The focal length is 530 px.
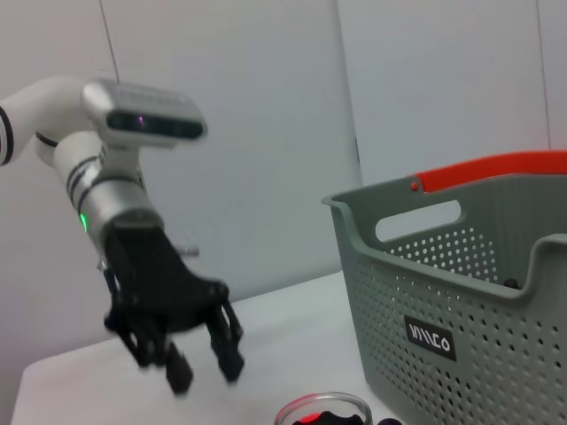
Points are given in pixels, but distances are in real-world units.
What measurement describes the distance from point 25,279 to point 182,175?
0.929 ft

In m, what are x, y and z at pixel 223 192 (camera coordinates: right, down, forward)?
(-0.108, -0.036, 0.890)

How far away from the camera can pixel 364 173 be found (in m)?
0.948

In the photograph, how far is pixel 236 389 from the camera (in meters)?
0.600

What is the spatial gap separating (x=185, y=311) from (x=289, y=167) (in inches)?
20.04

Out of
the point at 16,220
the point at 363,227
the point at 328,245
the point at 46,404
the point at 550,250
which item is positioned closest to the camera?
the point at 550,250

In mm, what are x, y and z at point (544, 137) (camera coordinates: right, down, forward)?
(301, -91, 638)

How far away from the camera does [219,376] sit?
25.13 inches

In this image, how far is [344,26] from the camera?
2.963 ft

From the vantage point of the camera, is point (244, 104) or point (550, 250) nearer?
point (550, 250)

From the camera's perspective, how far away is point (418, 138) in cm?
81.8

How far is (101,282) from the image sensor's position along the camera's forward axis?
85.4cm

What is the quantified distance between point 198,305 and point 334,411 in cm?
18.1

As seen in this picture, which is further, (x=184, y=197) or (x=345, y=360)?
(x=184, y=197)

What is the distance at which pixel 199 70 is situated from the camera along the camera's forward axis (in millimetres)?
854

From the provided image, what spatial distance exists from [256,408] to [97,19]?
605 mm

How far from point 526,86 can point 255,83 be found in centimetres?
41.7

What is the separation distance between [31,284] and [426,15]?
70.3cm

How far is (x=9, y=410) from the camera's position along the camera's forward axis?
0.819 metres

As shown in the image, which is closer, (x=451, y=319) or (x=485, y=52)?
(x=451, y=319)

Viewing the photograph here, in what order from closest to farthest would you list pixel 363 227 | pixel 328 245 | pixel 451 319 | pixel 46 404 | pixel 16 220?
pixel 451 319
pixel 363 227
pixel 46 404
pixel 16 220
pixel 328 245

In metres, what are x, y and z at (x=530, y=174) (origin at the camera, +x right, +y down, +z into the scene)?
(0.258, -0.042, 0.578)

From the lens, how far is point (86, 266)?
84.5 cm
